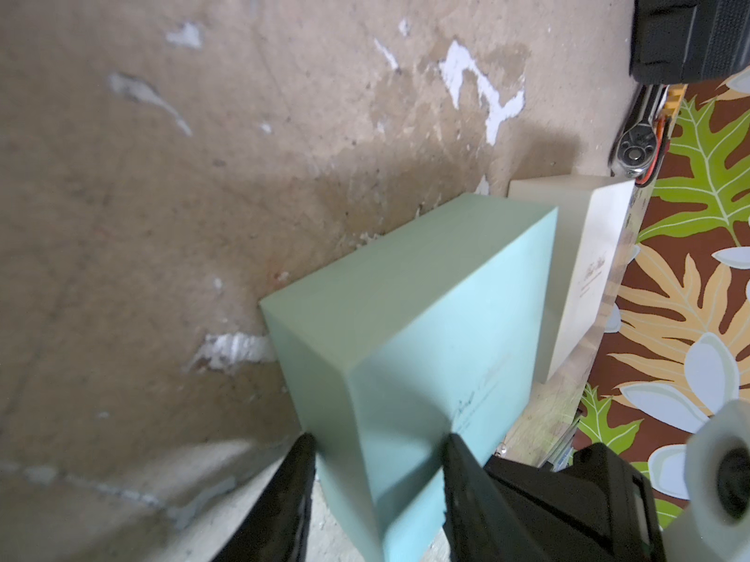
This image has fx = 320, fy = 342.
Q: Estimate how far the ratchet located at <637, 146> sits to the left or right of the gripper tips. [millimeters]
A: Right 210 millimeters.
